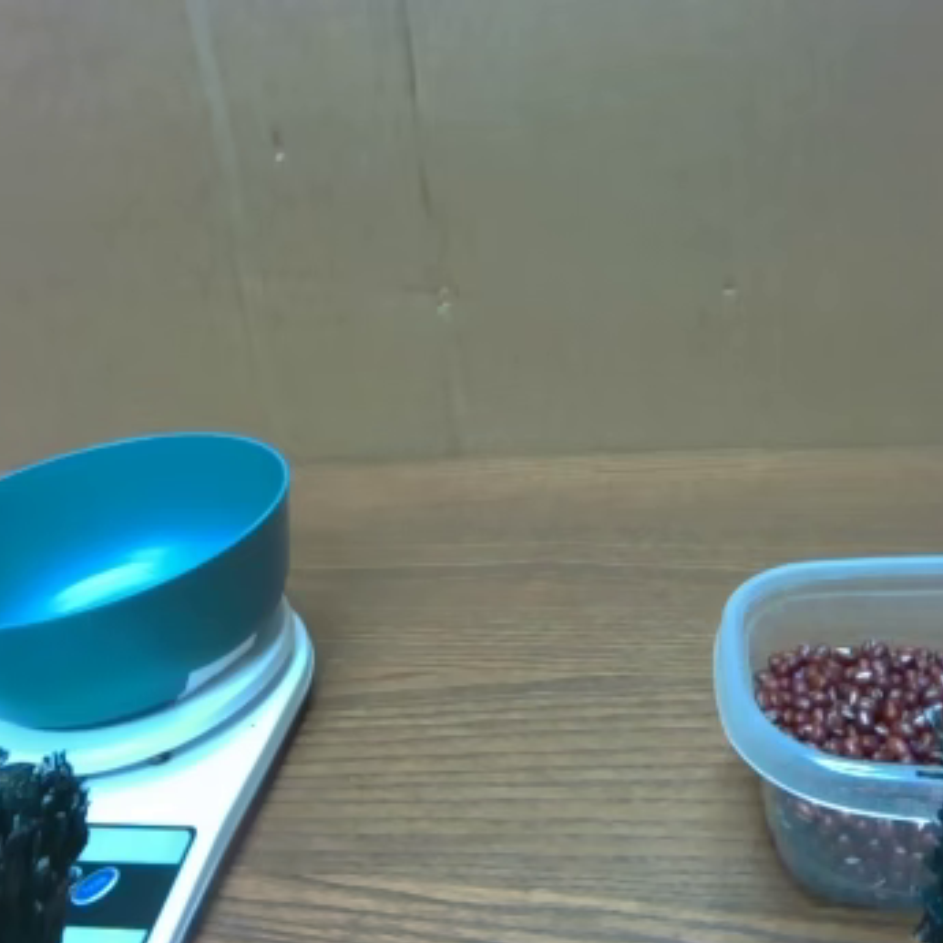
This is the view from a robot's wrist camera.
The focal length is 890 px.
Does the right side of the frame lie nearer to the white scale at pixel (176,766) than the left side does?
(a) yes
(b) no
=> (b) no
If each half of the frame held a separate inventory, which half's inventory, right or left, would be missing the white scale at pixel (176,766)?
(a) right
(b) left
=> (a) right
